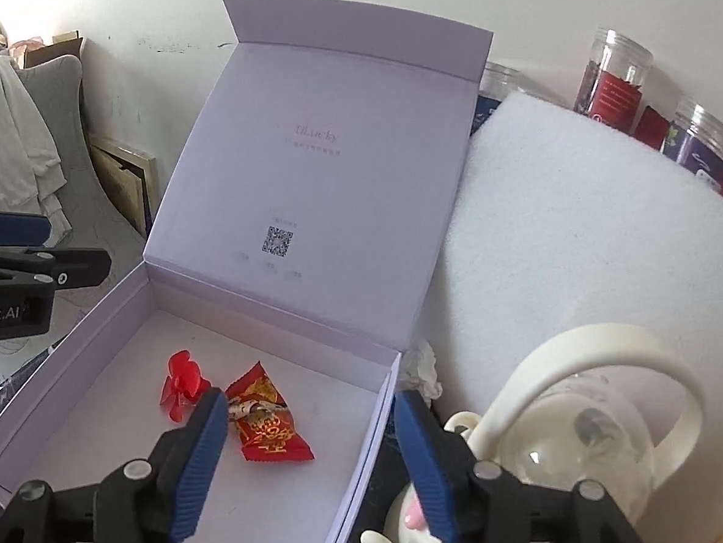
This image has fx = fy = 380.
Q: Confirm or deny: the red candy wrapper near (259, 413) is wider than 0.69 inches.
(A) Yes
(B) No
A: A
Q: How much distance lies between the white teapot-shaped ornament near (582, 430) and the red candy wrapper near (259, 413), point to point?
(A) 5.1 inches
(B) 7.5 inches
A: B
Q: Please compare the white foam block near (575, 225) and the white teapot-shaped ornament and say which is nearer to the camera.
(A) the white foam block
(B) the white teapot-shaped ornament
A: B
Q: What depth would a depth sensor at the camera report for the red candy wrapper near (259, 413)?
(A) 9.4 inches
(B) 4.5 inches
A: A
